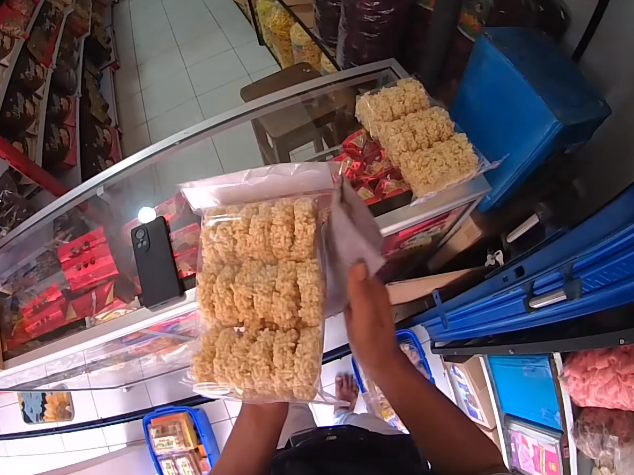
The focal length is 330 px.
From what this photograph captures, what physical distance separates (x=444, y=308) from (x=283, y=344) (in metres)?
0.83

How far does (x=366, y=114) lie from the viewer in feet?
1.84

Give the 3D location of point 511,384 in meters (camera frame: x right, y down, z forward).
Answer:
(0.625, 0.431, 0.821)

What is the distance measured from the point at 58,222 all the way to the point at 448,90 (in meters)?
1.43

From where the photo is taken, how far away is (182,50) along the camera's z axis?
2463 mm

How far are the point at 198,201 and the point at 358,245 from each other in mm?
202

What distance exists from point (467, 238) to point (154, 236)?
2.381 feet

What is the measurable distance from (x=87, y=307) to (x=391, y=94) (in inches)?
28.32

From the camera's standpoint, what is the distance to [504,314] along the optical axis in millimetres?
776

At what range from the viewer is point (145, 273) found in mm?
525

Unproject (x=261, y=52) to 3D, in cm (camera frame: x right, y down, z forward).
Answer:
(-39.0, -149.1, 232.1)

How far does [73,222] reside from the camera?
1.06 m

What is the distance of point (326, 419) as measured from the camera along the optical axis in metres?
1.38

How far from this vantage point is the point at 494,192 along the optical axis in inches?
25.70

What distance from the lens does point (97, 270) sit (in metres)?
0.57

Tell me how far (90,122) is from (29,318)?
6.112ft

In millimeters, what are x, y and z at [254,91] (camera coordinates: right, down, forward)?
(-171, -436, 899)

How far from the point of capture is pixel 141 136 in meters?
2.09
